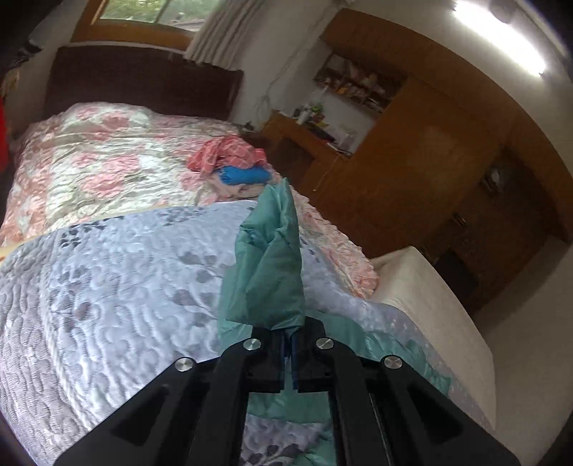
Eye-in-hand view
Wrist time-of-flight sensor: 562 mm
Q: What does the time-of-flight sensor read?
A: The time-of-flight sensor reads 562 mm.
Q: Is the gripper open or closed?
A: Closed, pinching fabric
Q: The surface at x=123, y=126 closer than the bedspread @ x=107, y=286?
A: no
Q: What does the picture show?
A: A black gripper holds up a green cloth over a bed with patterned covers, in a room with wooden furniture.
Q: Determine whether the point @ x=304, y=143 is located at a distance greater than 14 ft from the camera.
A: no
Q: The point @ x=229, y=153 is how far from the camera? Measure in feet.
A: about 3.5 ft
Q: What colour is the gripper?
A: Black
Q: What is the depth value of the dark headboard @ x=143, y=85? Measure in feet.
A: about 3.8 ft
